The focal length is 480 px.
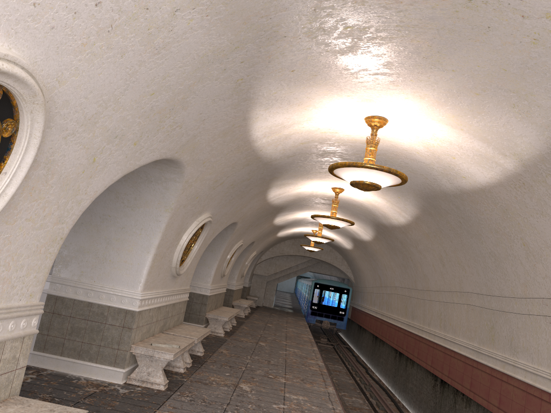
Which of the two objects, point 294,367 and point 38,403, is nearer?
point 38,403

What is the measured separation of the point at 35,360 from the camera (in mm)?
6486

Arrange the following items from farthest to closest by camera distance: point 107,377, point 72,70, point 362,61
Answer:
point 107,377
point 362,61
point 72,70

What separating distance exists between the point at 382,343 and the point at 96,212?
1316 centimetres

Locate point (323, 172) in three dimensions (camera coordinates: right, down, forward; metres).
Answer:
(0.95, -0.67, 9.48)

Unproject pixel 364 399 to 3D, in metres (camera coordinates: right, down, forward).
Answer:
(2.52, 5.46, 13.50)

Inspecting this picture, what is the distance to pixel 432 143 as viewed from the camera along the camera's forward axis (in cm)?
638

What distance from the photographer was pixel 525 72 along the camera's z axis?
407cm

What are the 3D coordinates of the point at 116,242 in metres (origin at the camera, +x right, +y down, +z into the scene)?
(-2.22, 0.50, 6.66)

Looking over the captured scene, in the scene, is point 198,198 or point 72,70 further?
point 198,198

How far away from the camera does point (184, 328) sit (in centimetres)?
908

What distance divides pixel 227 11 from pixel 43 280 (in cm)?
256

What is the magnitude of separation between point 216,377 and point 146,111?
17.3 ft

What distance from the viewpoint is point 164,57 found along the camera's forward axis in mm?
3428

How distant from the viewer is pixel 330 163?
8.67 metres

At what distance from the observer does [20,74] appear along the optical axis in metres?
2.39

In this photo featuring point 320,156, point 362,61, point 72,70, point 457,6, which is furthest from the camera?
point 320,156

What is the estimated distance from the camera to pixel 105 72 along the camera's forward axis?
10.2 ft

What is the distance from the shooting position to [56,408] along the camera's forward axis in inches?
143

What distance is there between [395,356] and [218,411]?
10197 millimetres

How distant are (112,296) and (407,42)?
16.3 feet

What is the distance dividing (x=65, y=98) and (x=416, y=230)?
29.3 feet
